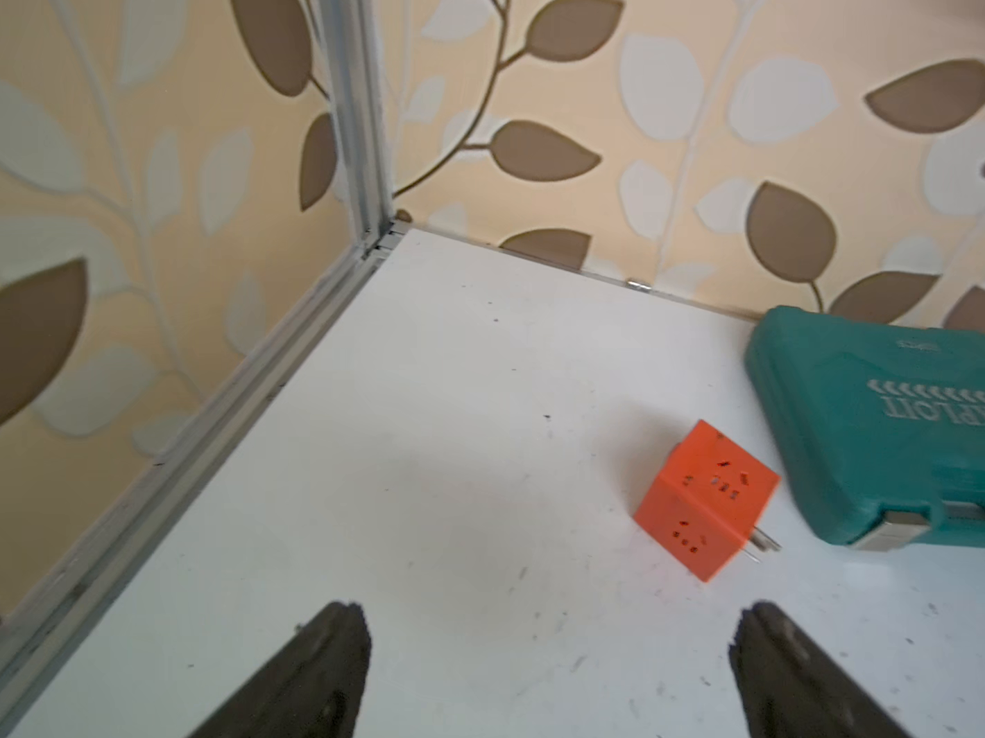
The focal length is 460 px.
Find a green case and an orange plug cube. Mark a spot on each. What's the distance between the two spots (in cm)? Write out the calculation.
Green case: at (947, 437), depth ≈ 34.5 cm
Orange plug cube: at (705, 498), depth ≈ 27.1 cm
Difference in the image plane ≈ 20.6 cm
Depth difference = 34.5 - 27.1 = 7.4 cm
Total distance = sqrt(difference in the image plane^2 + depth difference^2) = sqrt(20.6^2 + 7.4^2) = 21.9 cm
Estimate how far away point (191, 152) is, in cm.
29.5
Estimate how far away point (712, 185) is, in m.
0.465
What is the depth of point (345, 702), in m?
0.086
